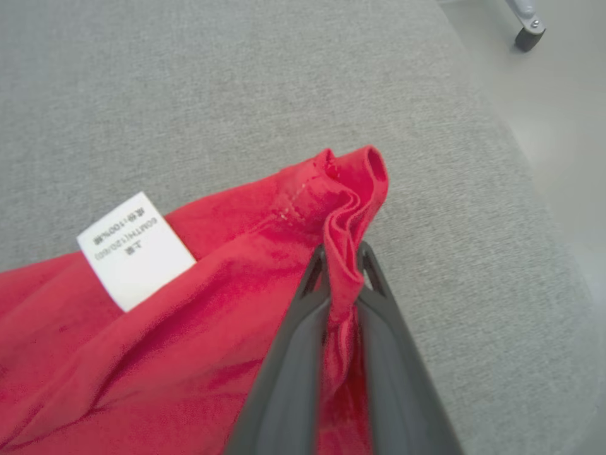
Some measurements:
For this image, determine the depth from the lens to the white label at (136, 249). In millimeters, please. 160
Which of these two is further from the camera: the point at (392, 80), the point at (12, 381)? point at (392, 80)
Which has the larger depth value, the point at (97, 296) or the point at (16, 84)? point at (16, 84)
